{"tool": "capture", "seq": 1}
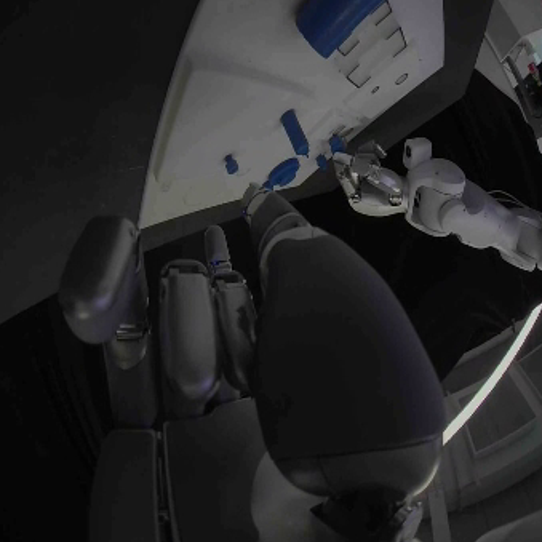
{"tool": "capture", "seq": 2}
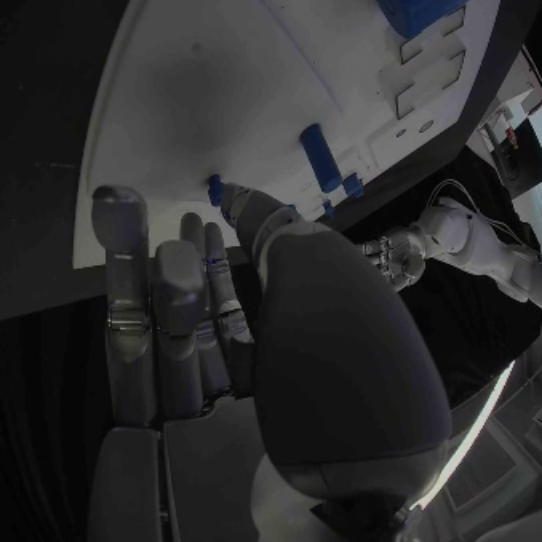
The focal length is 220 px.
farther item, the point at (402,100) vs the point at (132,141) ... the point at (402,100)
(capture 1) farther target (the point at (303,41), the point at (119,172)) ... the point at (119,172)
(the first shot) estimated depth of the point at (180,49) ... 0.099m
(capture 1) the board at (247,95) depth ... 0.145m
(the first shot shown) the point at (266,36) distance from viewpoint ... 0.114m
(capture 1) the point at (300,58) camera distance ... 0.147m
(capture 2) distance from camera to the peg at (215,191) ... 0.128m
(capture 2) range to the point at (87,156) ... 0.079m
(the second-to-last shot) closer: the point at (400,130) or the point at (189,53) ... the point at (189,53)
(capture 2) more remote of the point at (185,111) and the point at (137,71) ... the point at (185,111)
